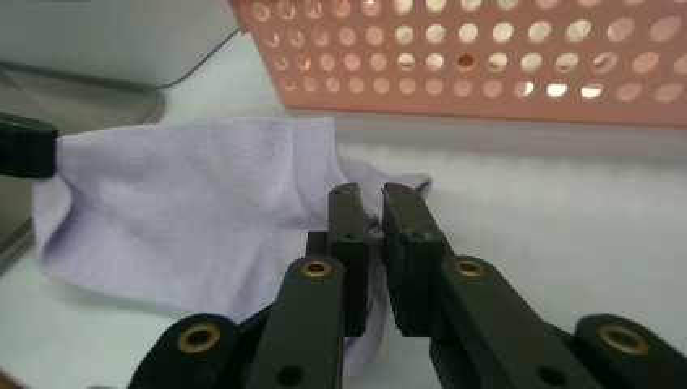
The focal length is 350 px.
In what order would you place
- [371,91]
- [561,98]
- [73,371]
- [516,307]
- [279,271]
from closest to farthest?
[516,307]
[279,271]
[73,371]
[561,98]
[371,91]

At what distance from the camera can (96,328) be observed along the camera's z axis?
0.165 metres

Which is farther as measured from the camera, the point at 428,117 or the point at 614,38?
the point at 428,117

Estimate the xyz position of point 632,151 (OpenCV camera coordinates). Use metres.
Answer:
(0.140, -0.021, 0.169)

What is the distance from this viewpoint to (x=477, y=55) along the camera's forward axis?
17.1 cm

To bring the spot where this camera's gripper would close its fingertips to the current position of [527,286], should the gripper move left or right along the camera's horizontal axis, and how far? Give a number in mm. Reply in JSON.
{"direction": "right", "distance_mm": 65}

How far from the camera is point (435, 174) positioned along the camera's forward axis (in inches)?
7.24

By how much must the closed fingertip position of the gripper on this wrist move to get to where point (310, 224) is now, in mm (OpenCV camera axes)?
(-21, 5, 25)

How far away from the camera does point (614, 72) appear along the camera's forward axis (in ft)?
0.520

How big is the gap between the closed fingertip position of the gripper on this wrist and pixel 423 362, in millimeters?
62

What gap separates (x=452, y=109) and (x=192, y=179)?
0.144 meters

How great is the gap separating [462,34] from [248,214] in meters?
0.129

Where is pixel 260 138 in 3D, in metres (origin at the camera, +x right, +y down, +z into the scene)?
(-0.035, -0.023, 0.149)

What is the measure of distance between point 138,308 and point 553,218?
196 mm

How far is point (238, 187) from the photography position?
6.11 inches

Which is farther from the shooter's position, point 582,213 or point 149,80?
point 149,80

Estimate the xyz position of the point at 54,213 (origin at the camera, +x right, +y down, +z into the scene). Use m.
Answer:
(-0.140, 0.009, 0.170)

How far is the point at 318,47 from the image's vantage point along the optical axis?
19.3 cm

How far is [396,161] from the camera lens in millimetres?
194

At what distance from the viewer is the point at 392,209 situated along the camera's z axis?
0.092 m

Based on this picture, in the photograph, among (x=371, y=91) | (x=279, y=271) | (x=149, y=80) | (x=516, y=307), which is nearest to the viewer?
(x=516, y=307)

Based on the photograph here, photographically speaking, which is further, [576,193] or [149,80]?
[149,80]

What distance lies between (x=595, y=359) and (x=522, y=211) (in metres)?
0.116

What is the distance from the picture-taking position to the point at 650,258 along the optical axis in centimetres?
13.8

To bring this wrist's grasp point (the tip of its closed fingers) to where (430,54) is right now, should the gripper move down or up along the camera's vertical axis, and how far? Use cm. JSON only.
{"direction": "up", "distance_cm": 7.7}

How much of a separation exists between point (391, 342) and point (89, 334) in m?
0.140

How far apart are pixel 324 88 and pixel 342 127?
2.6 cm
